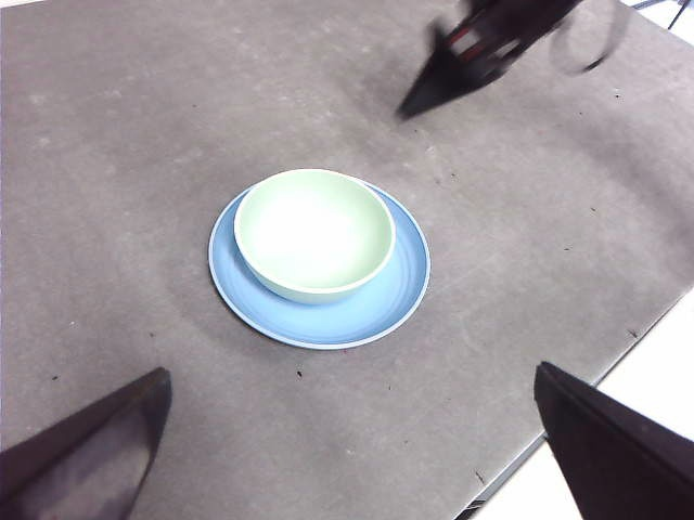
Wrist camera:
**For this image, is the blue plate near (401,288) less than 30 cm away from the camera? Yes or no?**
No.

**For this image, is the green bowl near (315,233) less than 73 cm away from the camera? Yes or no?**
Yes.

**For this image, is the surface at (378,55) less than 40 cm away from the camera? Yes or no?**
No.

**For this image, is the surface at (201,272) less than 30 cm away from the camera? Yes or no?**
No.

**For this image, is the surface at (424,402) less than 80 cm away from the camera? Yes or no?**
Yes.

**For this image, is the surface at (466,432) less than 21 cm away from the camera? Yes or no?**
No.

